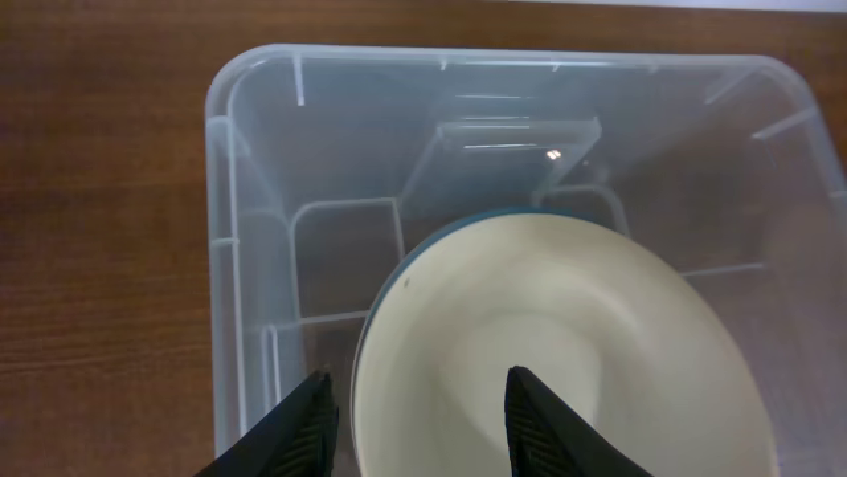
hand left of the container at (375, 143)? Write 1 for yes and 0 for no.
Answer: 0
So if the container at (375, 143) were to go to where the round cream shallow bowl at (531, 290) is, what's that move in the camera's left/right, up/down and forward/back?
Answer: 0.090 m to the right / 0.080 m down / 0.043 m forward.
